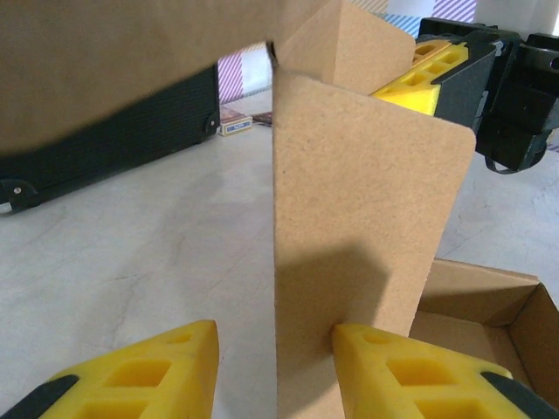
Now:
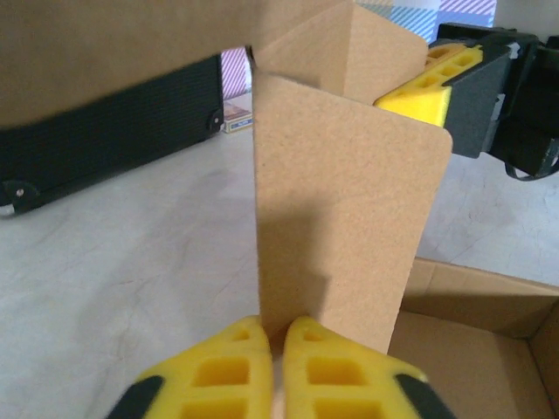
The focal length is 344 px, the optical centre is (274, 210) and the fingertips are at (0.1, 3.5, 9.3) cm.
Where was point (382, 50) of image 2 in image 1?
[370, 46]
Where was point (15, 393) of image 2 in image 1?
[10, 382]
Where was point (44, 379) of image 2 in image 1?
[38, 370]
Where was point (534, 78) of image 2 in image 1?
[515, 76]
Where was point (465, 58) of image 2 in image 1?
[452, 55]
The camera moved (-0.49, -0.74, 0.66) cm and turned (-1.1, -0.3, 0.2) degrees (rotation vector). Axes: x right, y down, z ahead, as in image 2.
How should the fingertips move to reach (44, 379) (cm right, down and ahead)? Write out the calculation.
Same point in image 1: (38, 370)
Lens distortion: small
Corrected for the turn = (38, 370) rotated by (1.1, 0.3, -0.2) degrees = (43, 362)
Parallax in y = 362 - 379 = -17 px
Pixels from centre = 362 - 210 = 152 px
Depth = (focal length × move down - pixels from centre × move ahead) / parallax = (344 × (-0.74) - 152 × 0.66) / (-17) = (-254.56 - 100.32) / (-17) = -354.88 / (-17) = 20.9 cm
Right of the camera ≈ -14.2 cm
Down from the camera ≈ 10.4 cm
From the fingertips = (right, down, depth) - fingertips = (-14.2, 10.4, 20.9) - (0.1, 3.5, 9.3) = (-14.3, 6.9, 11.6) cm
Between the fingers? no
